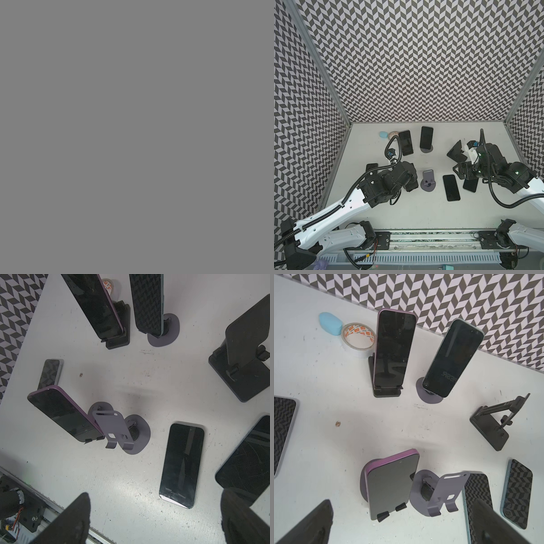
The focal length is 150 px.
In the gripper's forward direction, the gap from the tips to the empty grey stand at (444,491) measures 11.6 cm.
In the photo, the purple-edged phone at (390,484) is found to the left of the gripper.
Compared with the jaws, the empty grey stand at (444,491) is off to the right.
